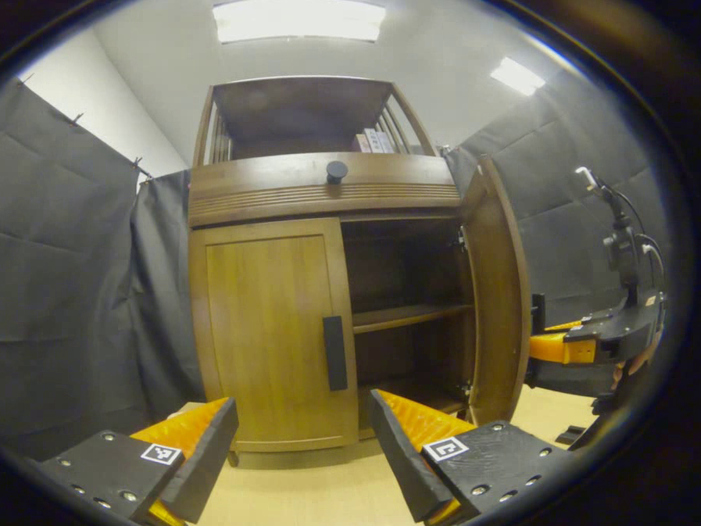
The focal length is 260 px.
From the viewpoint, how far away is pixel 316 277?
1.408ft

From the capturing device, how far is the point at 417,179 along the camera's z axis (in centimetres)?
53.6

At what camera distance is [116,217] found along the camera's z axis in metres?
0.96

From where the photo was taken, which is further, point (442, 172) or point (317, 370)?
point (442, 172)

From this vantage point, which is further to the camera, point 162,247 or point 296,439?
point 162,247

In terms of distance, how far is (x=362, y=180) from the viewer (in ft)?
1.63

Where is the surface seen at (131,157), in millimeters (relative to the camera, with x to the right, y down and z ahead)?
(-1615, -988, 1217)

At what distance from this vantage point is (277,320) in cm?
40.0

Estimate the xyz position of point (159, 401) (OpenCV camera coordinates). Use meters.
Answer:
(-0.961, 0.858, 0.841)

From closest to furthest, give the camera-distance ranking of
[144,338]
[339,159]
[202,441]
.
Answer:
[202,441] → [339,159] → [144,338]

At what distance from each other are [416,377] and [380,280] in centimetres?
41.8

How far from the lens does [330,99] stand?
82.4 centimetres

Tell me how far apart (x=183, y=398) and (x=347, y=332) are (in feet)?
3.96

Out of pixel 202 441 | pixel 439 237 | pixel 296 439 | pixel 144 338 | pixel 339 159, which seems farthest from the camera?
pixel 144 338

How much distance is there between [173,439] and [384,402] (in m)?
0.12

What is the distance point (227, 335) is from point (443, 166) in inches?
25.57

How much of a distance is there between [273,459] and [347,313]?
38.2 cm

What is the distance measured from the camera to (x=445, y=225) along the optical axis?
0.60 meters

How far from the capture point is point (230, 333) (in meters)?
0.37

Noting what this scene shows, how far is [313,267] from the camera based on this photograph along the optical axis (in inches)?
16.96

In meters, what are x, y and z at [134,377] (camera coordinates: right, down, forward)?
(-1.043, 0.677, 0.779)

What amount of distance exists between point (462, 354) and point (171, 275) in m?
1.42

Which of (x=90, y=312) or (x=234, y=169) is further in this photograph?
(x=90, y=312)
